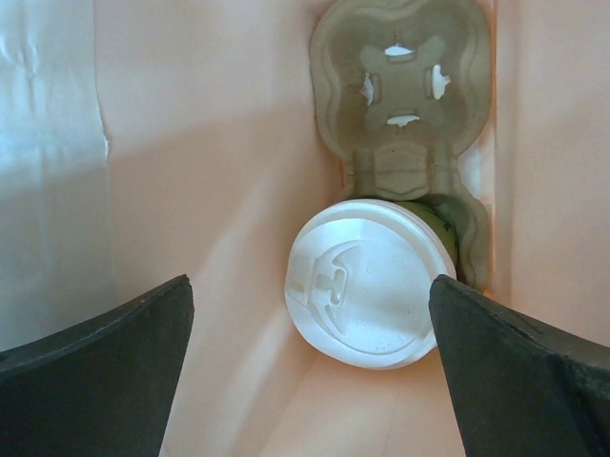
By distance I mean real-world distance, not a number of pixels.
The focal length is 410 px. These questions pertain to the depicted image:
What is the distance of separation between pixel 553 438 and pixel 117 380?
89mm

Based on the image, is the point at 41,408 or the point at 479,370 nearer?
the point at 41,408

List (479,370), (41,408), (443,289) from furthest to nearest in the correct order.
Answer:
(443,289) → (479,370) → (41,408)

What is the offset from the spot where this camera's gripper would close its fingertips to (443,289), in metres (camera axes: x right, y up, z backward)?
(0.043, 0.000, 0.017)

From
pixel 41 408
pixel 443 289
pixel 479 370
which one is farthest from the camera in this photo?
pixel 443 289

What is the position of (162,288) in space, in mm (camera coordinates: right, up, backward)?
(-44, -18, -128)

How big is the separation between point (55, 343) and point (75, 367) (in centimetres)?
1.3

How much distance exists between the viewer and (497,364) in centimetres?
9.3

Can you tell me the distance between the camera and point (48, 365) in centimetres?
7.2

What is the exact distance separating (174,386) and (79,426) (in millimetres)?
53

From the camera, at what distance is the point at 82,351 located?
8.2cm

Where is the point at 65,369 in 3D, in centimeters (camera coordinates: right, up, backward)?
(-4.3, -2.6, -7.4)

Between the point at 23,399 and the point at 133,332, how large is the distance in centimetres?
3.8

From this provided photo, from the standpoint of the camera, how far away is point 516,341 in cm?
8.5

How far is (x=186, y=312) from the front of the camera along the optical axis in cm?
14.0

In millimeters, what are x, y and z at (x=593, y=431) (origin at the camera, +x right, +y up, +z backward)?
(44, -31, -61)

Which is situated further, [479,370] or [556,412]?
[479,370]

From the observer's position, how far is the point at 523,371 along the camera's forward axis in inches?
3.21

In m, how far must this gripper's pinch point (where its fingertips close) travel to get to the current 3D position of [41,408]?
0.094

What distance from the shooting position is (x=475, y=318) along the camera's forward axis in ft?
0.349

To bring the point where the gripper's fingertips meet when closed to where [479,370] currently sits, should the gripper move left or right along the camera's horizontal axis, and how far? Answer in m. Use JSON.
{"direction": "right", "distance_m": 0.042}

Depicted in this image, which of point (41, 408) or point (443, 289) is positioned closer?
point (41, 408)

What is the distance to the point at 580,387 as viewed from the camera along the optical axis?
0.209 feet

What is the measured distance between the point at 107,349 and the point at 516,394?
0.087 metres

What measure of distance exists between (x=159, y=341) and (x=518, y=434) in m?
0.092

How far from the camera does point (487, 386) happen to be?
99 mm
